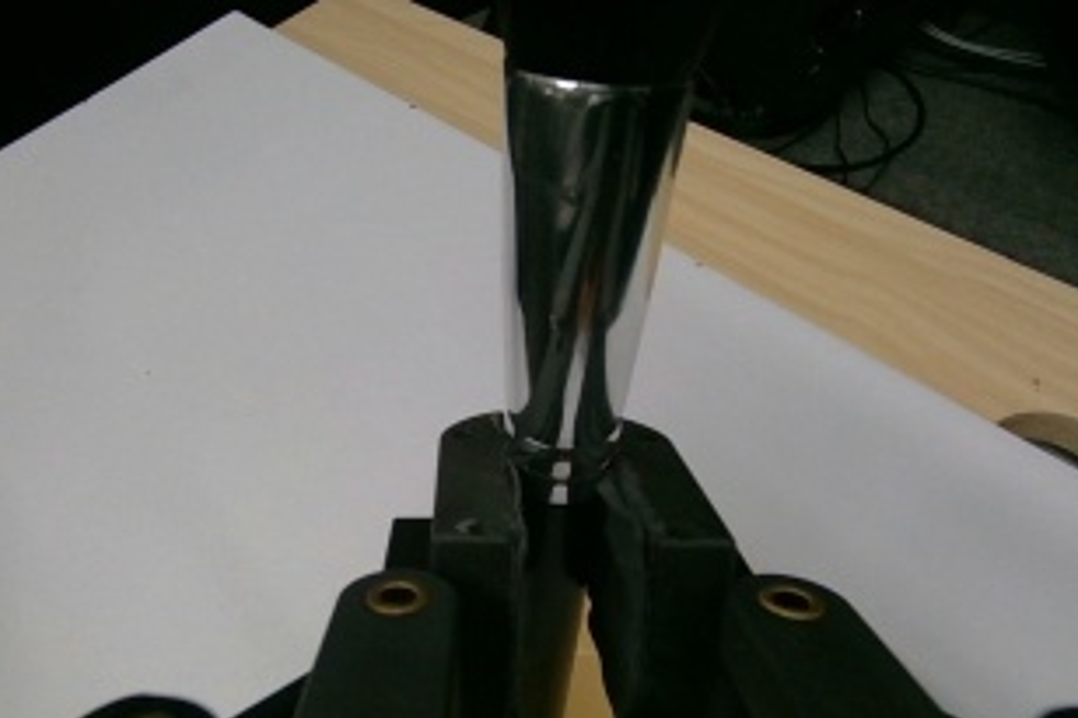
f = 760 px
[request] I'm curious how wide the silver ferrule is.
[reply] 0.015m
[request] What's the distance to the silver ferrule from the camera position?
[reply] 0.065m
